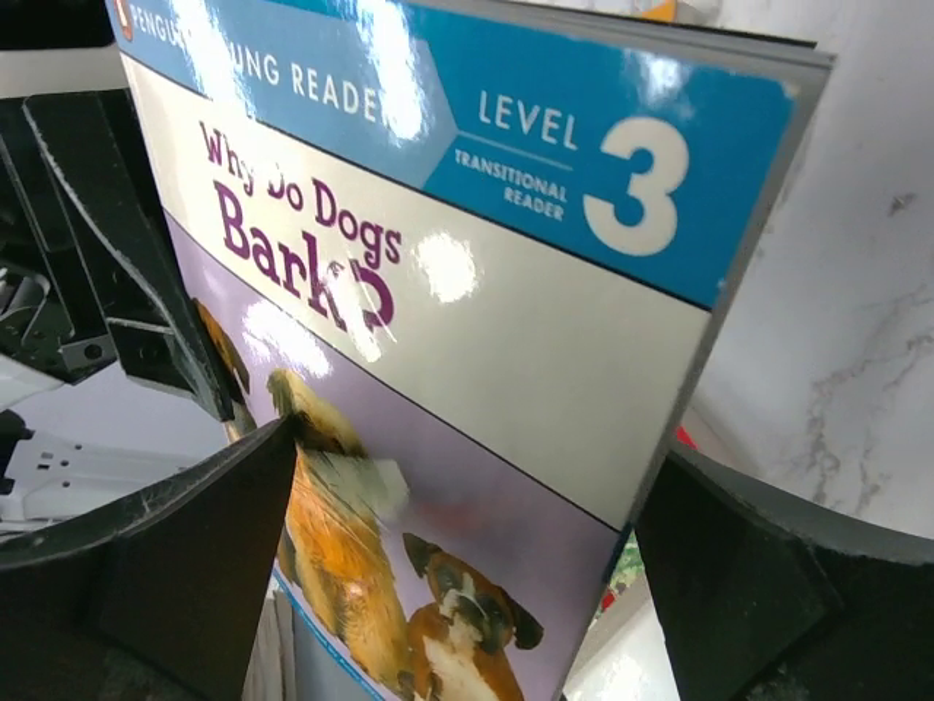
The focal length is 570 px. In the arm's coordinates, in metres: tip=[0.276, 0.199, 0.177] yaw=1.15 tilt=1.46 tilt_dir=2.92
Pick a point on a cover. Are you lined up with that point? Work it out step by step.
Cover: at (438, 292)
Spot straight below the gripper: (457, 431)
Error right in the picture ≈ 0.057 m (measured in the arm's xy plane; from this camera angle, the point appears left of the landing spot)
Error up in the picture ≈ -0.001 m
Picture right, in the arm's axes = (cos(yaw), sin(yaw)) = (cos(1.15), sin(1.15)) = (0.408, 0.913)
Picture up, in the arm's axes = (-sin(yaw), cos(yaw)) = (-0.913, 0.408)
Move = error right × picture right + error up × picture up = 0.057 × (0.408, 0.913) + (-0.001) × (-0.913, 0.408) = (0.024, 0.052) m
Goal = tip + move = (0.276, 0.199) + (0.024, 0.052) = (0.300, 0.251) m
Length of the move = √(0.024² + 0.052²) = 0.057 m
Lined up (within 0.02 m)? 0.057 ≥ 0.02, so no
